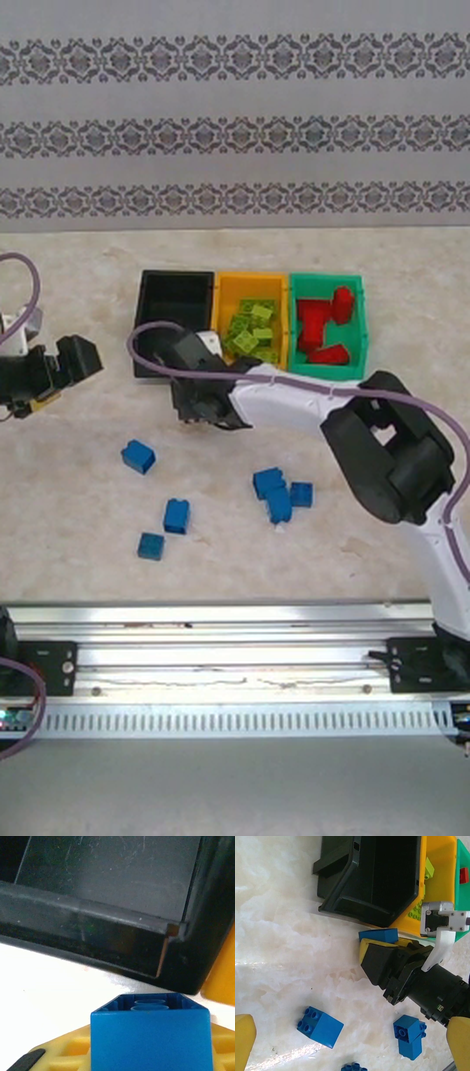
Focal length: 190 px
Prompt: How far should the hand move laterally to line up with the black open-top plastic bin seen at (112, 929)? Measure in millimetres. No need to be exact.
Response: Left: 11mm.

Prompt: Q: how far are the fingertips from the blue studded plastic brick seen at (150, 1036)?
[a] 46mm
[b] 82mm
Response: a

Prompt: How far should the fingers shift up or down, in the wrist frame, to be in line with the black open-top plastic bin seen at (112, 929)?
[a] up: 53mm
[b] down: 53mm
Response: a

